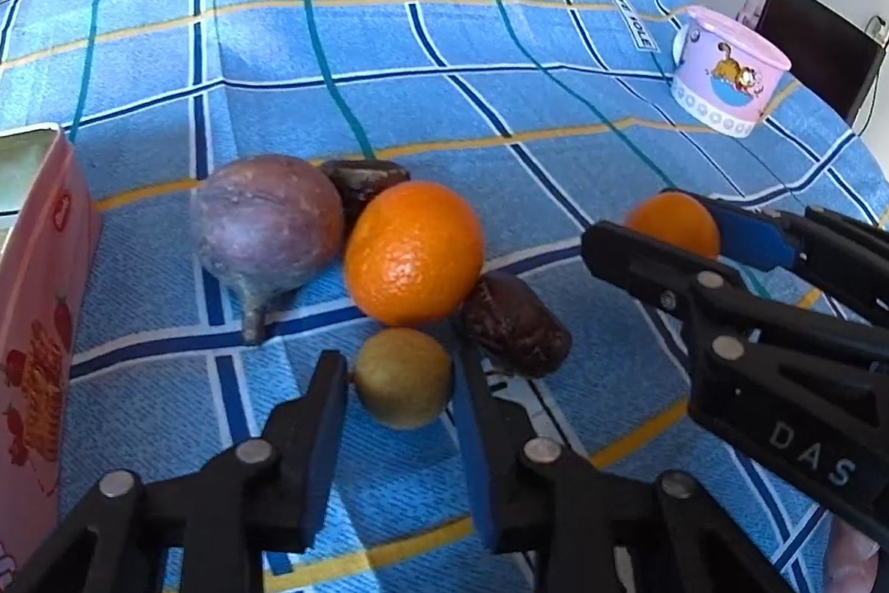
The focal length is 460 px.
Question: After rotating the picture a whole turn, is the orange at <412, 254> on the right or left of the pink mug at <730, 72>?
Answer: left

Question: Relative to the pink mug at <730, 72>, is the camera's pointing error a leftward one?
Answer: yes

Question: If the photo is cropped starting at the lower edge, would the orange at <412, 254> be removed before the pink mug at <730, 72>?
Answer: yes

